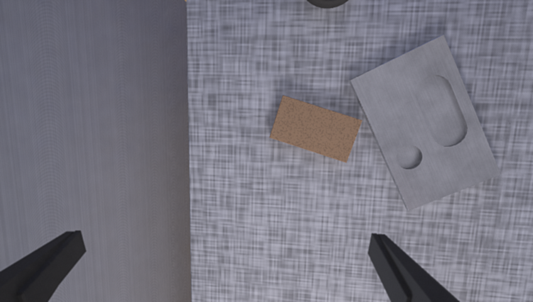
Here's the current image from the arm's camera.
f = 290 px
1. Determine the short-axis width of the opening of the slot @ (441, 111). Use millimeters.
Approximately 48 millimeters
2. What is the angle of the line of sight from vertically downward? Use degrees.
Approximately 11 degrees
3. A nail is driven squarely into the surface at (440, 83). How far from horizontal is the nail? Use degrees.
Approximately 90 degrees
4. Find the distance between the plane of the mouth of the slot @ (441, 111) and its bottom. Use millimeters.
Approximately 6 millimeters
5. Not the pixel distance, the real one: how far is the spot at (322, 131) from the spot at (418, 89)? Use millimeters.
Approximately 146 millimeters
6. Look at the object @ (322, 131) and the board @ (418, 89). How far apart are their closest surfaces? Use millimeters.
Approximately 8 millimeters
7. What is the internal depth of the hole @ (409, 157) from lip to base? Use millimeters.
Approximately 10 millimeters
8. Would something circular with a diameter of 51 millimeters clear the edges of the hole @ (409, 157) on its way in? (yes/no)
No
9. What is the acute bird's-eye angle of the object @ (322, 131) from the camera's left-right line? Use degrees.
Approximately 18 degrees
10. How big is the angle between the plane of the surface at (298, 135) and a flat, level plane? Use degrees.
Approximately 0 degrees
